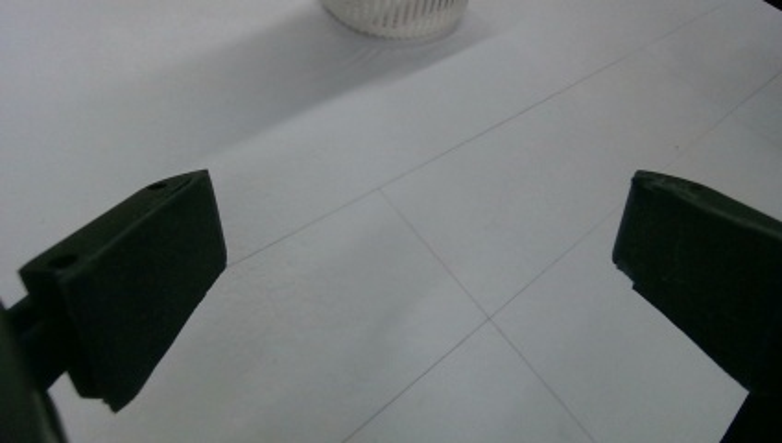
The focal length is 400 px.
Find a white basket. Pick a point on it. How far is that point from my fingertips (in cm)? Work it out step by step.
Where the fingertips would meet: at (408, 204), depth ≈ 10.8 cm
White basket: at (391, 19), depth ≈ 28.7 cm
Forward = object depth − fingertip depth = 28.7 − 10.8 = 17.9 cm
Right of the fingertips ≈ -0.4 cm
Down from the fingertips ≈ -14.1 cm
Distance = √(forward² + right² + down²) = √(17.9² + (-0.4)² + (-14.1)²) = 22.8 cm
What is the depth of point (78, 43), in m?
0.25
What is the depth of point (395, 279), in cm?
20.3
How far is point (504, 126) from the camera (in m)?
0.28
